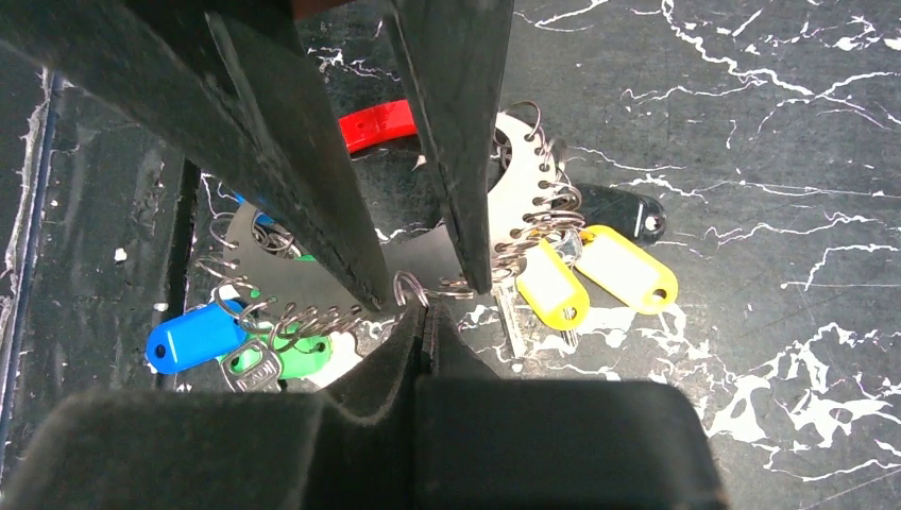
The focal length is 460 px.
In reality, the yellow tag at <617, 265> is 2 cm wide.
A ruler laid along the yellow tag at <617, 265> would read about 5 cm.
